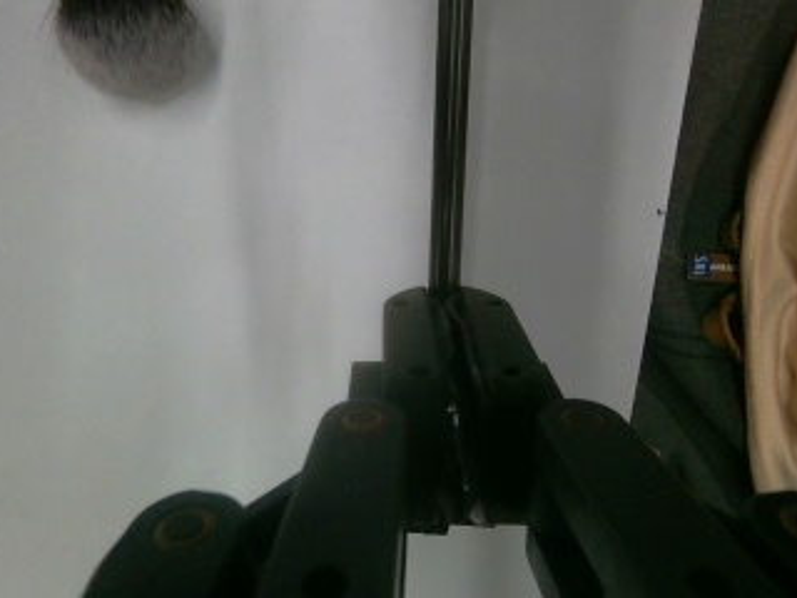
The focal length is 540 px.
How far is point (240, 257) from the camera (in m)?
0.16
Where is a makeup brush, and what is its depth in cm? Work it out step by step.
Pixel: (135, 43)
Opposite edges: (63, 51), (212, 51)
Span in the image = 212 - 63 = 149 px
Real span ≈ 4.0 cm
Depth = focal length · real span / span in the image = 540 · 4.0 / 149 = 14.5 cm
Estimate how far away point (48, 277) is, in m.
0.16
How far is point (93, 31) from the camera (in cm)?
13.1
